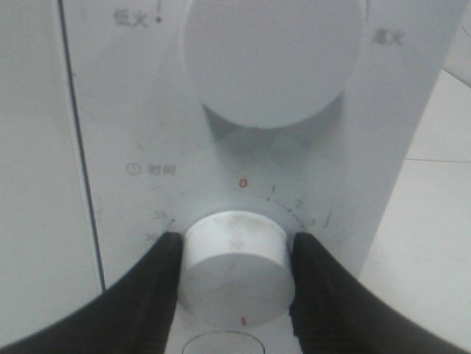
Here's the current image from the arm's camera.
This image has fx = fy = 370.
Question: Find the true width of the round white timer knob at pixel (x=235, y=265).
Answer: A grasp on the round white timer knob at pixel (x=235, y=265) requires a jaw opening of about 3.3 centimeters.

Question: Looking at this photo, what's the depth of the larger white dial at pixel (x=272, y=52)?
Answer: In camera coordinates, the larger white dial at pixel (x=272, y=52) has a depth of 7.5 centimeters.

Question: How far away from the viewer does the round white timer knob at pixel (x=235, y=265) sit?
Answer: In this image, the depth of the round white timer knob at pixel (x=235, y=265) is roughly 10.6 centimeters.

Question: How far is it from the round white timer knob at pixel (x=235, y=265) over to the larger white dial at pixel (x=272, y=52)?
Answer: The distance from the round white timer knob at pixel (x=235, y=265) to the larger white dial at pixel (x=272, y=52) is 6.1 centimeters.

